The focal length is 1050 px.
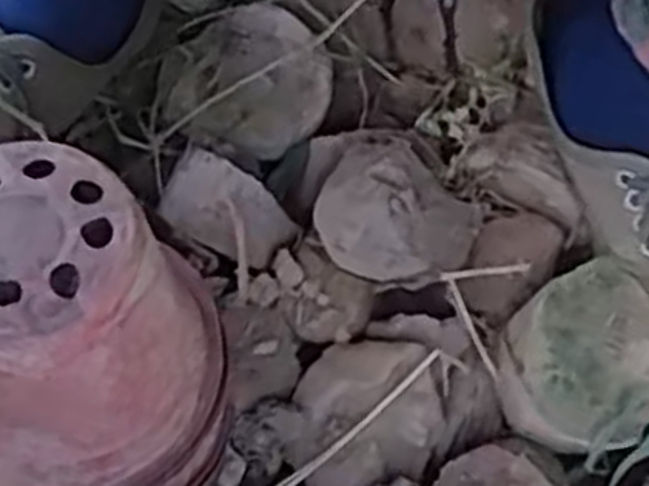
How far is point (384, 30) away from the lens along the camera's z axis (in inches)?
21.10

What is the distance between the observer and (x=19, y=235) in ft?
0.98

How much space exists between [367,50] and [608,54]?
0.397 feet

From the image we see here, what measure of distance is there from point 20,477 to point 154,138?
193mm

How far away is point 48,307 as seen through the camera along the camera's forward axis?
0.29 m

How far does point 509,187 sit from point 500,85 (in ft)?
0.18

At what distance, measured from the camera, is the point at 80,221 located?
301 millimetres

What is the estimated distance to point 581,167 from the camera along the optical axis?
43.6 centimetres

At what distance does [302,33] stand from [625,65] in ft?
0.49

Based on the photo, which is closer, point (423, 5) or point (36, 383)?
point (36, 383)

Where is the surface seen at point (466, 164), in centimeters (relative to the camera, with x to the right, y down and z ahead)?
(6.1, -3.4, 47.0)

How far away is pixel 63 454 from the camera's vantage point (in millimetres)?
316

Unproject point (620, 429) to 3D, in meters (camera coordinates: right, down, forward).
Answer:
(0.109, 0.069, 0.398)

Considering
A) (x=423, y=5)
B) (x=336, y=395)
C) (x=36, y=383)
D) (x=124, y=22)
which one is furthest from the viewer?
(x=423, y=5)

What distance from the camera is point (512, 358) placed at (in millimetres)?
420

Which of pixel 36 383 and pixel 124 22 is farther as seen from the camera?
pixel 124 22

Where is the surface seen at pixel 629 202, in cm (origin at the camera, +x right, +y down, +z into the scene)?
(11.6, -1.5, 41.8)

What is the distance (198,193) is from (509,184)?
0.443ft

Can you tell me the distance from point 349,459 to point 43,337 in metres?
0.16

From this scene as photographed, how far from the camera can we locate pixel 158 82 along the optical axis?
1.597 feet

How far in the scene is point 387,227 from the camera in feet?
1.37

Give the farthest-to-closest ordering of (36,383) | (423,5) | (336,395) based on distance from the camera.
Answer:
(423,5), (336,395), (36,383)
